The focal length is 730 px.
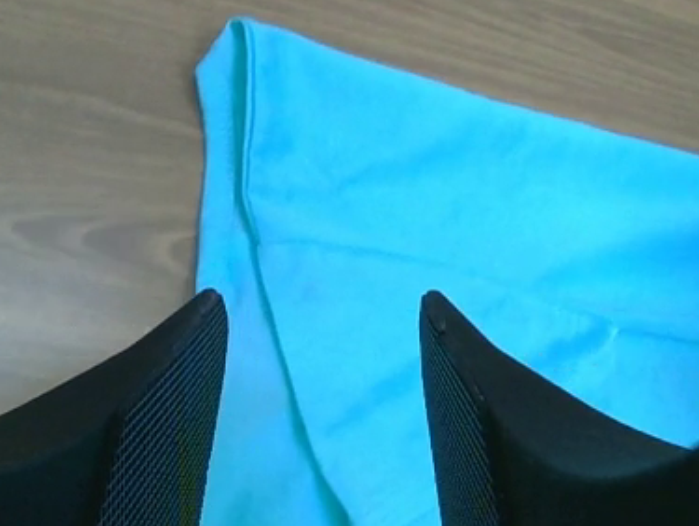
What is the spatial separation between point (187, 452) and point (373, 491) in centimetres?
22.1

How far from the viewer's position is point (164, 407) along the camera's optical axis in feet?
0.336

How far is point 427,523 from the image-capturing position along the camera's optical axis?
337mm

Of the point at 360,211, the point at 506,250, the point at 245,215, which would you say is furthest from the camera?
the point at 506,250

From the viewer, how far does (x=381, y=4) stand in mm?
370

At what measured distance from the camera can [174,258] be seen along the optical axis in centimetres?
31.4

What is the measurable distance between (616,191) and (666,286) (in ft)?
0.199

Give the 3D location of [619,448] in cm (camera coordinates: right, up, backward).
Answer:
(2.7, -1.8, -7.3)

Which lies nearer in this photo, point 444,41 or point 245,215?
point 245,215

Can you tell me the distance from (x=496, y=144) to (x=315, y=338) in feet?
0.467

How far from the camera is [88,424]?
8.3 cm

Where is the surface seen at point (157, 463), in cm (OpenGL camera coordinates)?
(-2.6, -2.7, -10.0)

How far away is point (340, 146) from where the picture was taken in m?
0.345

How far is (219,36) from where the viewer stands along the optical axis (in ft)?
1.092

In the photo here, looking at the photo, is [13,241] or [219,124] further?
[219,124]

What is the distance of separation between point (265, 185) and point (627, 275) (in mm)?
206

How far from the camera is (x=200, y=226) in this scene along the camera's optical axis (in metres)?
0.319

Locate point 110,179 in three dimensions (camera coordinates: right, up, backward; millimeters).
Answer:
(-101, 35, -308)

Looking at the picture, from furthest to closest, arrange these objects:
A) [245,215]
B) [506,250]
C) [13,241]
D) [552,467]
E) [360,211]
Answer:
[506,250] > [360,211] > [245,215] > [13,241] > [552,467]

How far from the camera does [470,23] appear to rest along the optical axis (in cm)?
39.0

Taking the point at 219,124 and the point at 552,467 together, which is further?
the point at 219,124

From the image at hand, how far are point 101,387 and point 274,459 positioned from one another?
226 mm

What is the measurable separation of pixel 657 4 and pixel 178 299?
0.346 metres
